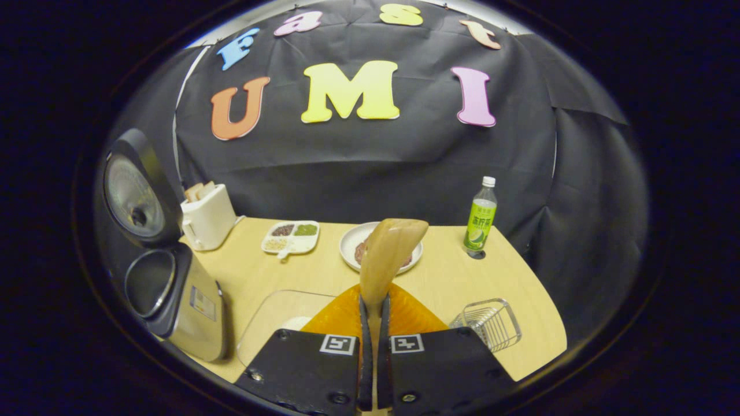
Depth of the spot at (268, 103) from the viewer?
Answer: 19.9 in.
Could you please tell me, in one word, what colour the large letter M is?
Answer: Yellow
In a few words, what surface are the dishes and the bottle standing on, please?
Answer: A light wooden table
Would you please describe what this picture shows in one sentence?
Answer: A gripper with orange fingers holds a wooden utensil over a light wooden table with dishes of food, a green-labelled bottle, a wire basket and a toaster, in front of a black cloth with colourful letters spelling "Fast UMI".
